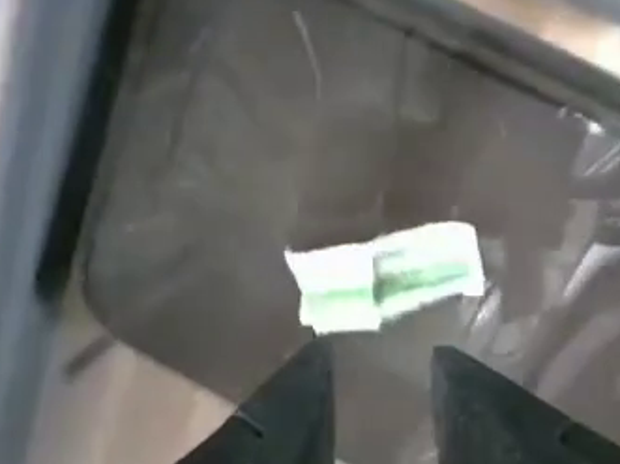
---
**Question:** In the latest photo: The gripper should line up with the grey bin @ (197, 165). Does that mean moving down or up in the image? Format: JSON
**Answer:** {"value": "up"}

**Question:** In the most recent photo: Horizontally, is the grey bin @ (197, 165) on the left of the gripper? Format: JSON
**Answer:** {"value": true}

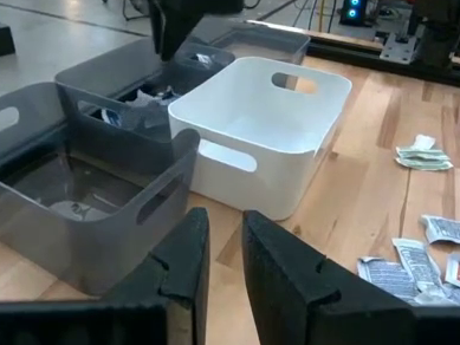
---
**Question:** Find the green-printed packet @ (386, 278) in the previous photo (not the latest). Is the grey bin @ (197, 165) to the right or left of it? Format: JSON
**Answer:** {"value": "left"}

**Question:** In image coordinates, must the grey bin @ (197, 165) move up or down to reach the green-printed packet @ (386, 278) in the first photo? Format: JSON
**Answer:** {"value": "down"}

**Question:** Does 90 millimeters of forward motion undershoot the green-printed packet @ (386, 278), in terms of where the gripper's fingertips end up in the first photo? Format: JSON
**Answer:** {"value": false}

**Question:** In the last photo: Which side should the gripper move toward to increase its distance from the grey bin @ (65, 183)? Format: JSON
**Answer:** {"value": "right"}

